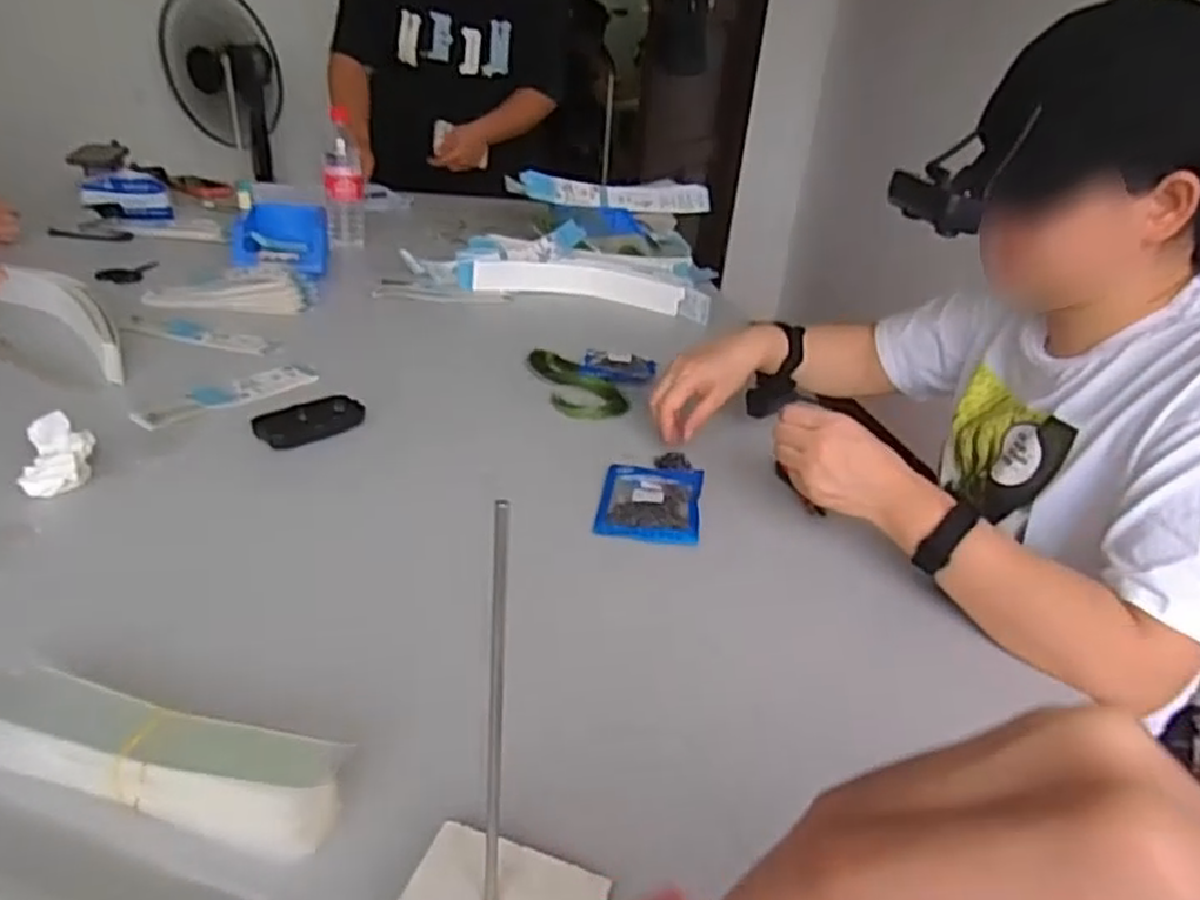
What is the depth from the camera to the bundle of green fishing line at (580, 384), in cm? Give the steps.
Edges: (526, 358), (625, 414)
Actual span across the view ≈ 14.2 cm
Span in pixels = √((625 - 526)² + (414 - 358)²) = 114 px
Focal length ≈ 880 px
Distance from the camera = focal length · actual span / span in pixels = 880 · 14.2 / 114 = 109.6 cm
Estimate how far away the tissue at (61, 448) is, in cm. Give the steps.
Edges: (56, 410), (56, 496)
Actual span across the view ≈ 7.4 cm
Span in pixels = 496 - 410 = 86 px
Distance from the camera = focal length · actual span / span in pixels = 880 · 7.4 / 86 = 75.7 cm
